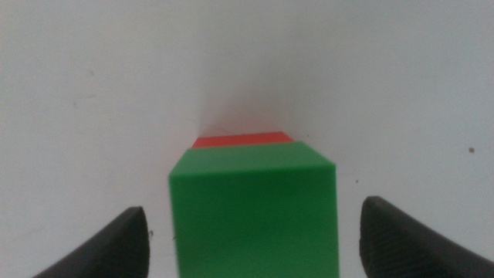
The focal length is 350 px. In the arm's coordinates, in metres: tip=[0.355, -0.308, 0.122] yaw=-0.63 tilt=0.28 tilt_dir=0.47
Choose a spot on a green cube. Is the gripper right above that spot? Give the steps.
Green cube: at (255, 208)
Going straight down, the gripper lands at: (258, 229)
Error right in the picture: about -0.001 m
Error up in the picture: about 0.008 m
Picture right, in the arm's axes = (cos(yaw), sin(yaw)) = (cos(-0.63), sin(-0.63)) = (0.808, -0.589)
Picture up, in the arm's axes = (-sin(yaw), cos(yaw)) = (0.589, 0.808)
Move = error right * picture right + error up * picture up = -0.001 * (0.808, -0.589) + 0.008 * (0.589, 0.808) = (0.004, 0.007) m
Target = tip + move = (0.355, -0.308) + (0.004, 0.007) = (0.359, -0.301) m
Length of the move = sqrt(0.004^2 + 0.007^2) = 0.008 m
Lined up (within 0.02 m)? 0.008 < 0.02, so yes
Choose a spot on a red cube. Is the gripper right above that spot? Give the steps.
Red cube: at (241, 139)
Going straight down, the gripper lands at: (258, 229)
Error right in the picture: about 0.002 m
Error up in the picture: about 0.024 m
Picture right, in the arm's axes = (cos(yaw), sin(yaw)) = (cos(-0.63), sin(-0.63)) = (0.808, -0.589)
Picture up, in the arm's axes = (-sin(yaw), cos(yaw)) = (0.589, 0.808)
Move = error right * picture right + error up * picture up = 0.002 * (0.808, -0.589) + 0.024 * (0.589, 0.808) = (0.016, 0.018) m
Target = tip + move = (0.355, -0.308) + (0.016, 0.018) = (0.371, -0.290) m
Length of the move = sqrt(0.016^2 + 0.018^2) = 0.024 m
Lined up (within 0.02 m)? 0.024 >= 0.02, so no
